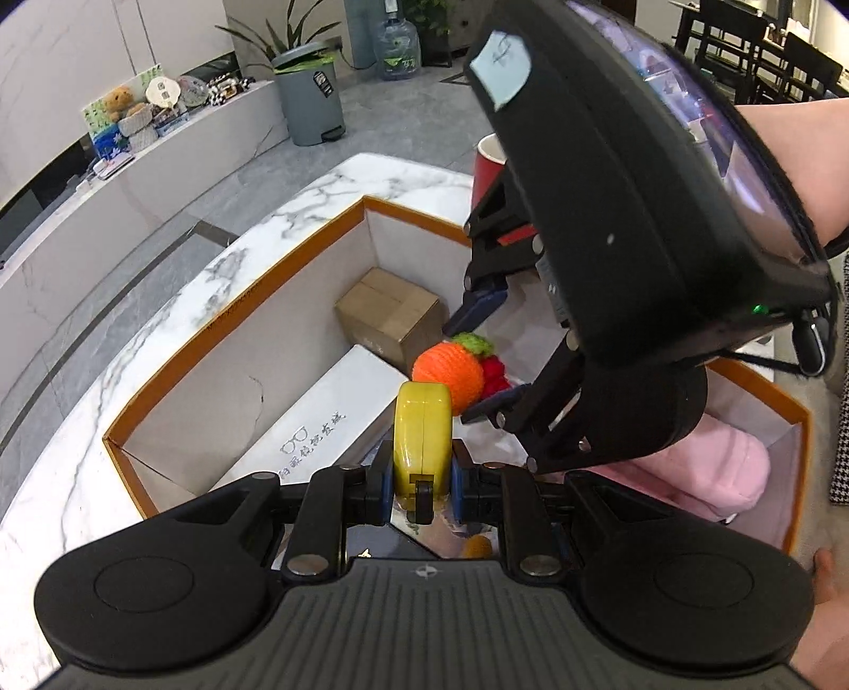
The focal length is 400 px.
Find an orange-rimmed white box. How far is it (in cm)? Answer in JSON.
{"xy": [233, 318], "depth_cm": 18.9}
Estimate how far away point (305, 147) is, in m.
1.425
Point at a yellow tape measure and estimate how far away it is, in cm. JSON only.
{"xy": [423, 424], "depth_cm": 12.5}
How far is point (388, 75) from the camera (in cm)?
190.9
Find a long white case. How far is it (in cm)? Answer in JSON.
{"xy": [329, 419], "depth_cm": 24.1}
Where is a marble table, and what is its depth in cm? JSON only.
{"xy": [159, 328], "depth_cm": 31.6}
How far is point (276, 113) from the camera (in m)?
1.382
